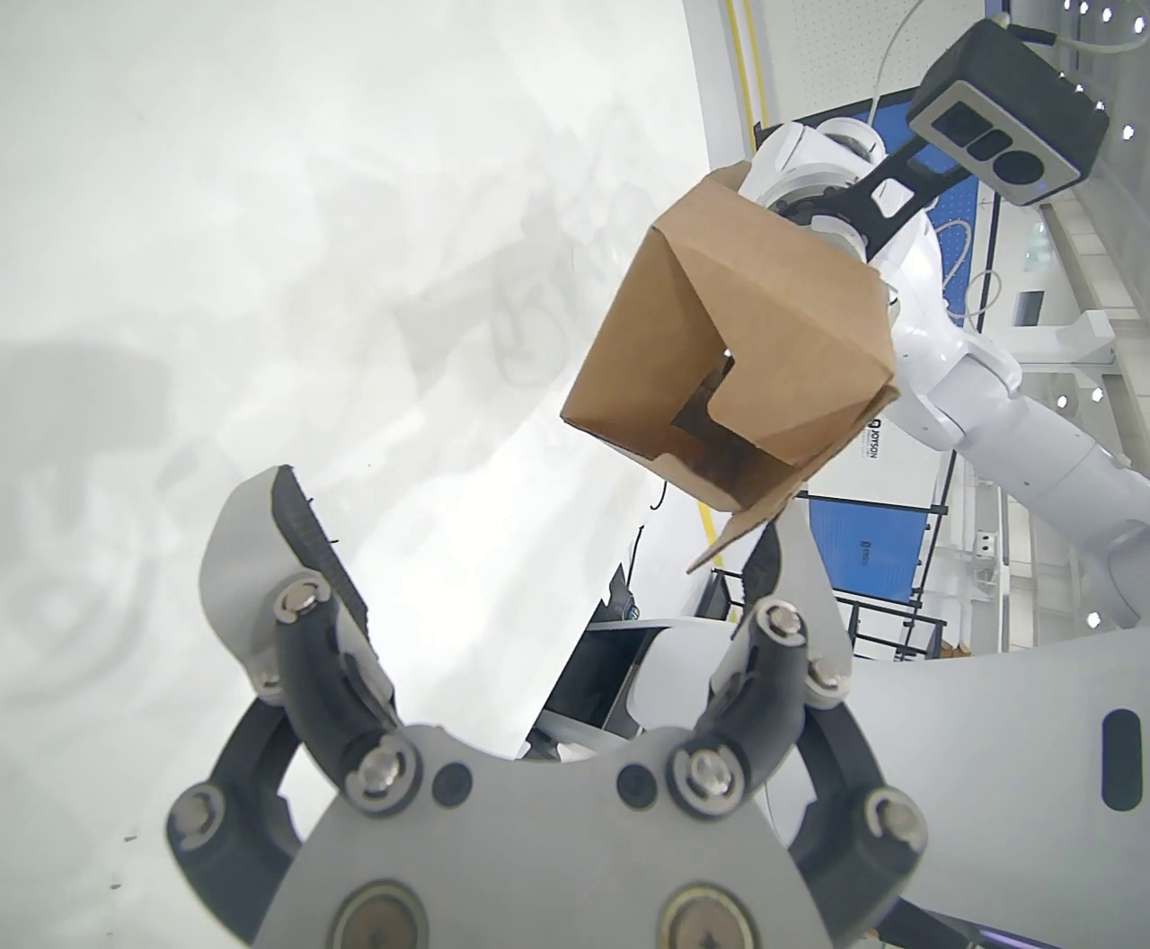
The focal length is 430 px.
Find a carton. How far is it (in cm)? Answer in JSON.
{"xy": [740, 357], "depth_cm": 12.7}
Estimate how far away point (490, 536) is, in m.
0.31
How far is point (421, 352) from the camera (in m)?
0.25
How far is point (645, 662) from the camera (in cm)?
60.2
